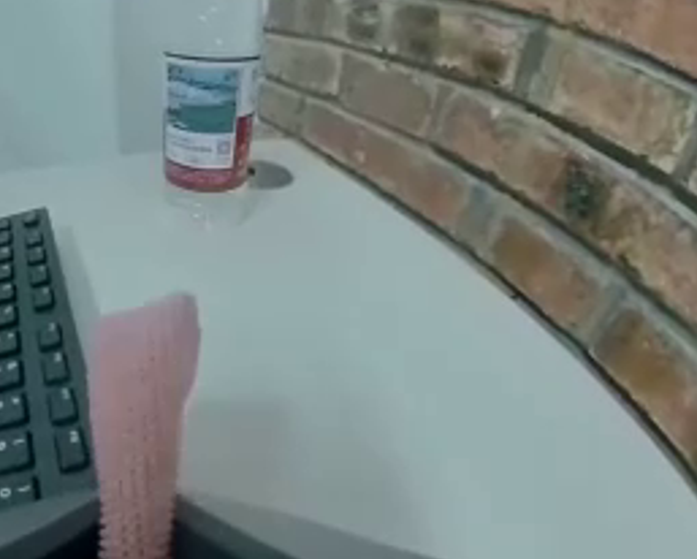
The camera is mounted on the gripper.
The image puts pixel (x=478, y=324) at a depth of 11.7 inches.
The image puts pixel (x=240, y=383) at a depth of 7.7 inches.
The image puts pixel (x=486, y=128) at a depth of 12.9 inches.
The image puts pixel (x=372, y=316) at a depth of 10.7 inches.
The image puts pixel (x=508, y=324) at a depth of 12.1 inches.
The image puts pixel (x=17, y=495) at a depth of 3.6 inches.
